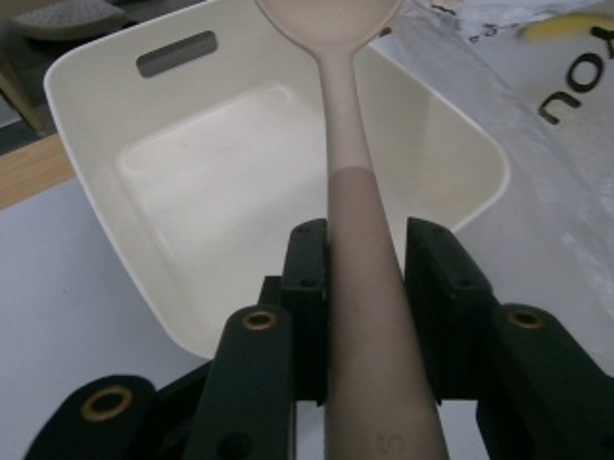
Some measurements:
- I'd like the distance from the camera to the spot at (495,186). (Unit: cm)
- 21.9 centimetres
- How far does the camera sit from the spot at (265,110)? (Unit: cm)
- 39.5 centimetres
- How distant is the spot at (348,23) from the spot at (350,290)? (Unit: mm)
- 173 millimetres
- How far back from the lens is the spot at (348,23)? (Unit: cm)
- 21.2 centimetres
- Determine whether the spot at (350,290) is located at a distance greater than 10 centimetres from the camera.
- no
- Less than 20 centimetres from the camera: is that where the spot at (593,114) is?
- no
